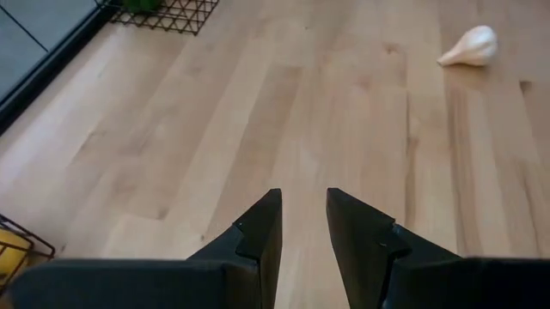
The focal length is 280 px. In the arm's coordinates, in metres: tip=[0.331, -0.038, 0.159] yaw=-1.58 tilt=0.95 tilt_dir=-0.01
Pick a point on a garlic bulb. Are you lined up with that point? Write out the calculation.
Garlic bulb: pixel (473, 51)
Going straight down, the gripper lands at: (288, 283)
Offset right in the image ≈ 0.244 m
Offset up in the image ≈ 0.268 m
Image right, in the arm's axes = (cos(yaw), sin(yaw)) = (cos(-1.58), sin(-1.58)) = (-0.009, -1.000)
Image up, in the arm's axes = (-sin(yaw), cos(yaw)) = (1.000, -0.009)
Move = offset right · image right + offset up · image up = 0.244 · (-0.009, -1.000) + 0.268 · (1.000, -0.009) = (0.266, -0.246) m
Goal = tip + move = (0.331, -0.038) + (0.266, -0.246) = (0.597, -0.284) m
Length of the move = √(0.266² + (-0.246)²) = 0.362 m
Lined up (within 0.02 m)? 0.362 ≥ 0.02, so no
